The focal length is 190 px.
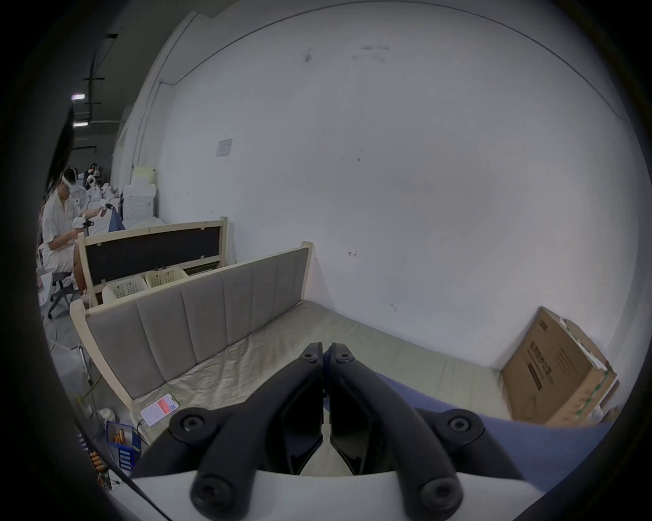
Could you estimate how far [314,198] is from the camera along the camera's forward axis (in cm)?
114.5

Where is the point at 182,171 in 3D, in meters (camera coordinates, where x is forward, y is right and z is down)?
(1.837, -1.843, -1.152)

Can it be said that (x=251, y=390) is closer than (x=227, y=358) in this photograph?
Yes

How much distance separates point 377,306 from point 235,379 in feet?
2.79

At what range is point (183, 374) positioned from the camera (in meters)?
0.51

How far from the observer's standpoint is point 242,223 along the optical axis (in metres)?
1.45

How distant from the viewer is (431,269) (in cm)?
93.1

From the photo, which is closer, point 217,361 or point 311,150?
point 217,361

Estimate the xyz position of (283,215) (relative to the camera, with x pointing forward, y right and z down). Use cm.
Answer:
(126.2, -29.0, -30.8)

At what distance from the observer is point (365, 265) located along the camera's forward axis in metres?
1.09

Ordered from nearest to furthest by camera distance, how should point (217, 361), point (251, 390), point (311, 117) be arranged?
point (251, 390) < point (217, 361) < point (311, 117)

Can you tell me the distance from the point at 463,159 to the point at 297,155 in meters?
0.99

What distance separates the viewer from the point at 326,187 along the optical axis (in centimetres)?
109.9

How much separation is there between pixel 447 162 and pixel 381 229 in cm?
51.6

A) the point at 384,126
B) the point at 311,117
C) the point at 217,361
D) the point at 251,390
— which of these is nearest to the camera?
the point at 251,390

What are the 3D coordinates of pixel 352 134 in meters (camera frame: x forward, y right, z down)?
(0.958, 0.155, -0.739)

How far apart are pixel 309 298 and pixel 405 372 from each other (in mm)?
779

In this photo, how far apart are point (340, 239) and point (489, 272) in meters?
0.88

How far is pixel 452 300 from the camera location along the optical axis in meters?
0.90

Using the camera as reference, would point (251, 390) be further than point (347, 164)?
No

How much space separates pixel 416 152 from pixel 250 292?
1071 millimetres

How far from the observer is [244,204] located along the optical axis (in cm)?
140.8

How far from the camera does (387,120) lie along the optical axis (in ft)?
2.80
